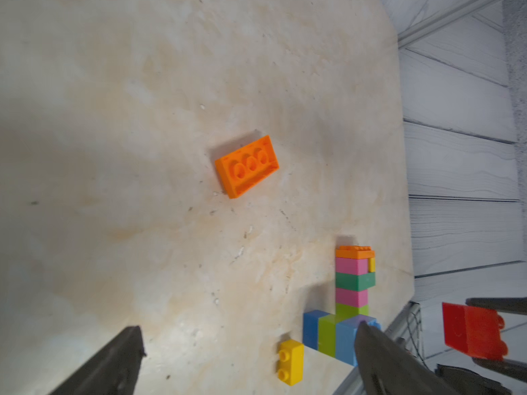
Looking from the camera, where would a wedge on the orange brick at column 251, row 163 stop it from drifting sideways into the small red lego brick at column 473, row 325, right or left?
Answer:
right
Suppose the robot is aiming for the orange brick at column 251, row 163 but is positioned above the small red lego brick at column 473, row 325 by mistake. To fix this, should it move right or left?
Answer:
left
